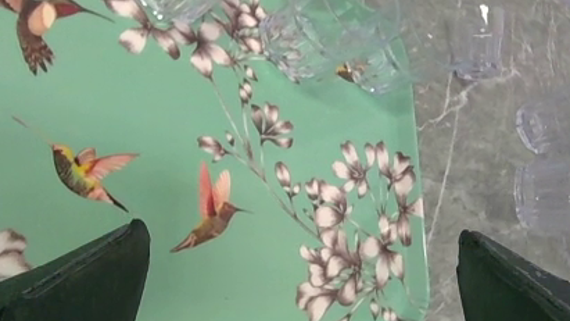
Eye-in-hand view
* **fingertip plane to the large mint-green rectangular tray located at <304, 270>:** 5.2 in
